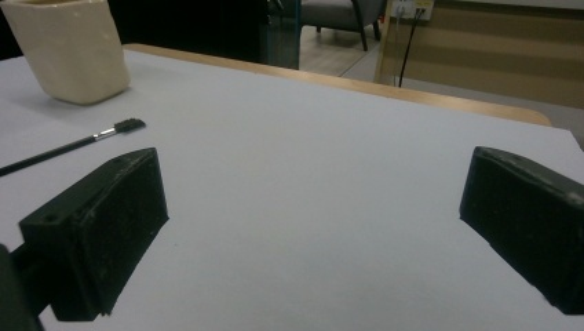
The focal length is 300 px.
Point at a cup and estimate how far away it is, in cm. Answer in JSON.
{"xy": [64, 29], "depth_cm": 30.8}
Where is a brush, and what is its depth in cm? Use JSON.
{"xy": [130, 124], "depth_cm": 31.4}
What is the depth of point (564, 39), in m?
1.15
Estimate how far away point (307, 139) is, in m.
0.30
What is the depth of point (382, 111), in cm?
35.6
